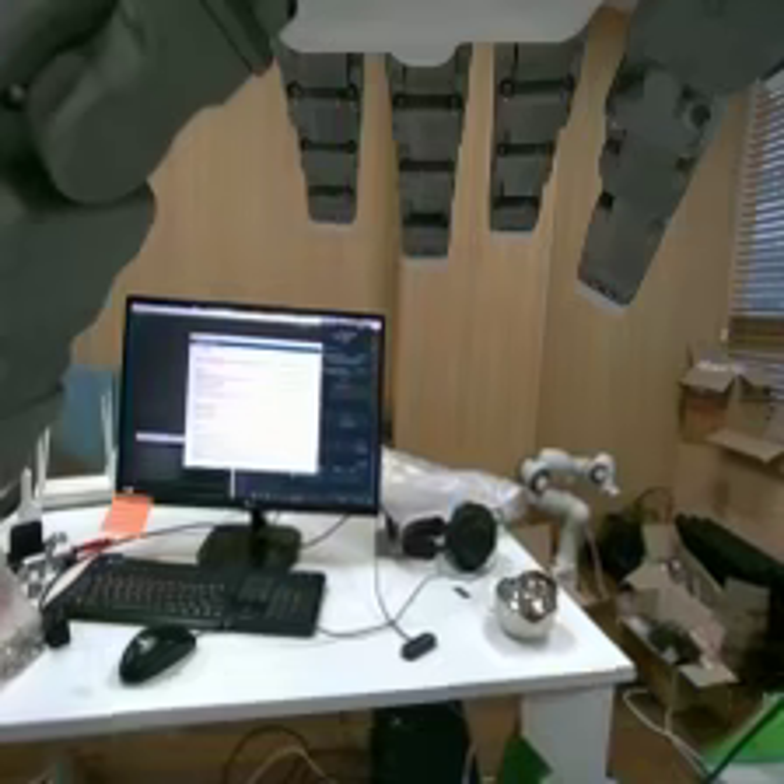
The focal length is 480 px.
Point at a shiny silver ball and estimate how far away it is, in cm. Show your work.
Pixel: (523, 603)
Edges: (495, 607), (554, 607)
Size in pixels = 554 − 495 = 59 px
Actual size ≈ 10.6 cm
Distance from the camera = focal length × actual size / size in pixels = 480 × 10.6 / 59 = 86.2 cm
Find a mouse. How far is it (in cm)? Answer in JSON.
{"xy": [159, 652], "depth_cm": 69.0}
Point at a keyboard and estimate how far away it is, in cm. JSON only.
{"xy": [197, 596], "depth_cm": 84.2}
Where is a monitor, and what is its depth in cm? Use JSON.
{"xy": [253, 411], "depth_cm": 100.8}
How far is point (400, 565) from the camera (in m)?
1.036
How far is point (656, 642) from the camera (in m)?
1.934
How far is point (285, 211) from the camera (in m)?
2.639
